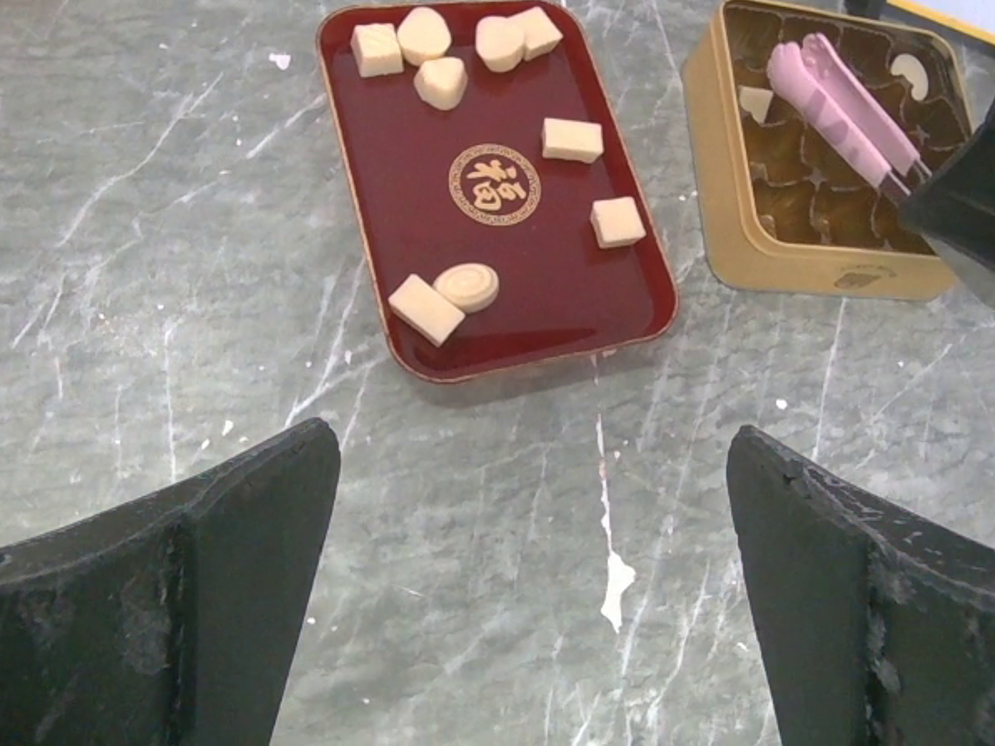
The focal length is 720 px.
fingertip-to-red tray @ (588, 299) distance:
28 cm
